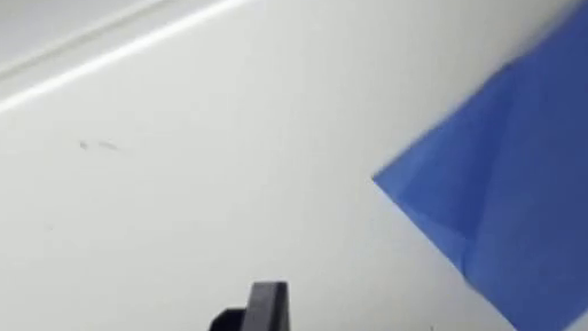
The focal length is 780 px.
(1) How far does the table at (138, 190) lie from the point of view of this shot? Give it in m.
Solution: That's 0.449 m.
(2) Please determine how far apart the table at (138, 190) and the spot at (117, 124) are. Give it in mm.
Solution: That's roughly 42 mm.
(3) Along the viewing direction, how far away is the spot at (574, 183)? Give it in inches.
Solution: I'd estimate 21.1 in.
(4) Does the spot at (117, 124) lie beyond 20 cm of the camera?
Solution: yes
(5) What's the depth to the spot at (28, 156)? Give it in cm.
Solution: 42.2 cm, roughly.
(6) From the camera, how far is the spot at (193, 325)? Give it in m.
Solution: 0.508 m.
